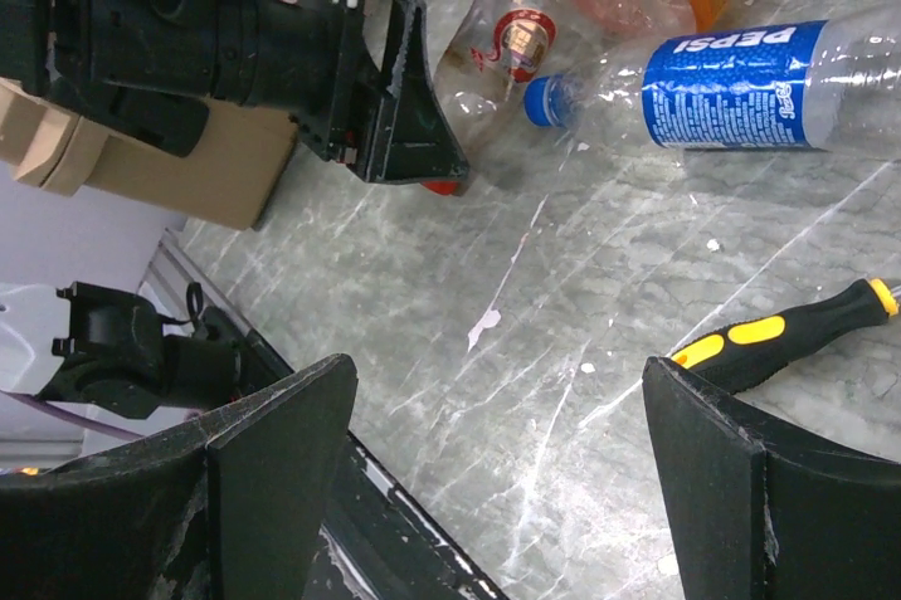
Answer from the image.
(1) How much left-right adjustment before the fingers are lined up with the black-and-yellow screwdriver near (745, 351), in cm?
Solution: 10 cm right.
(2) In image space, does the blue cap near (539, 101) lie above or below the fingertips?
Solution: Above.
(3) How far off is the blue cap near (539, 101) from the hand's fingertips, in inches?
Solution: Roughly 9 in.
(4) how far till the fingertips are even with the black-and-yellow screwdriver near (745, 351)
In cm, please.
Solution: Roughly 5 cm.
